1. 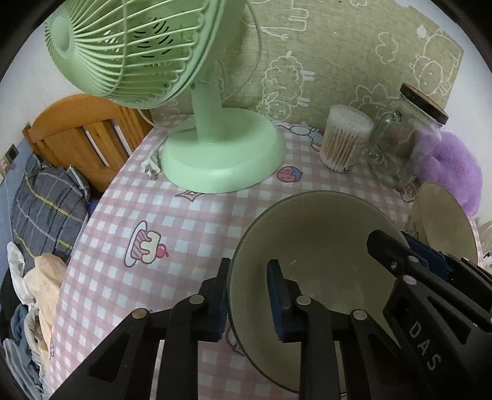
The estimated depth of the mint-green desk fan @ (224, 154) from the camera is 212 mm.
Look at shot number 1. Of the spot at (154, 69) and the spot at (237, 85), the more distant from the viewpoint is the spot at (237, 85).
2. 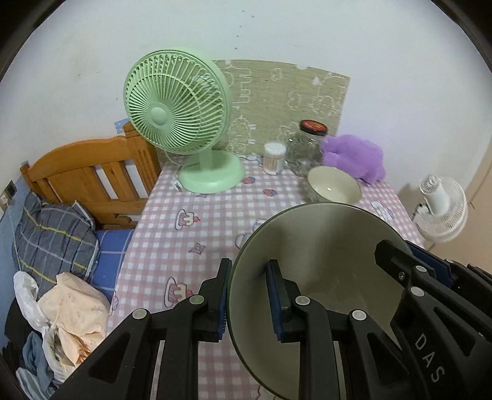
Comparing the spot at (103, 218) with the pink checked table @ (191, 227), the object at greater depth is the spot at (103, 218).
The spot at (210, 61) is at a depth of 203 mm.
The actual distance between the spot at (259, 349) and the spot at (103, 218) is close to 968 mm.
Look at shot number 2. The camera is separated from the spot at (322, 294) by 138 mm.
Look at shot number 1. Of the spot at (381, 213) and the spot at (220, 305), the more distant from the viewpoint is the spot at (381, 213).
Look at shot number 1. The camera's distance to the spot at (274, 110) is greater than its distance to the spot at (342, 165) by 63 mm.
